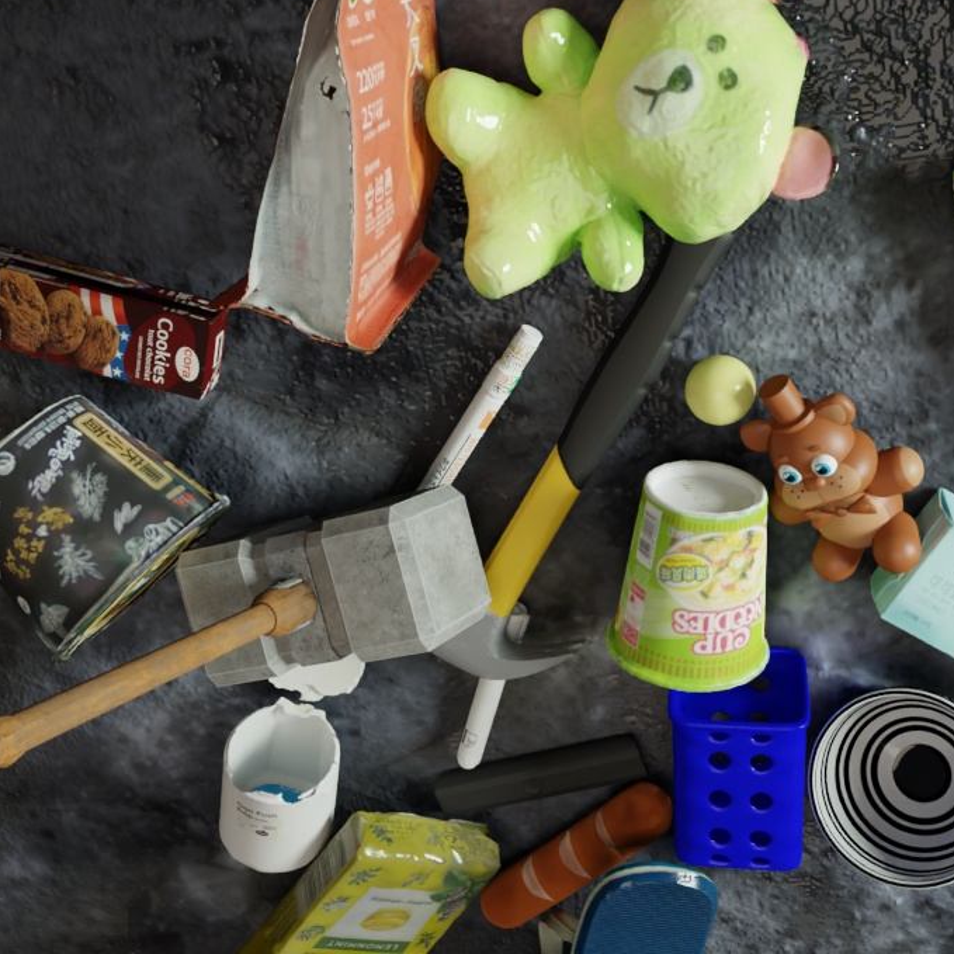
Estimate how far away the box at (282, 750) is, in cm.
85.7
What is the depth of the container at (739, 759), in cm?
81.4
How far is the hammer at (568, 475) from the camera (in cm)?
75.9
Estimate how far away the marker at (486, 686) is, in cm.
85.0
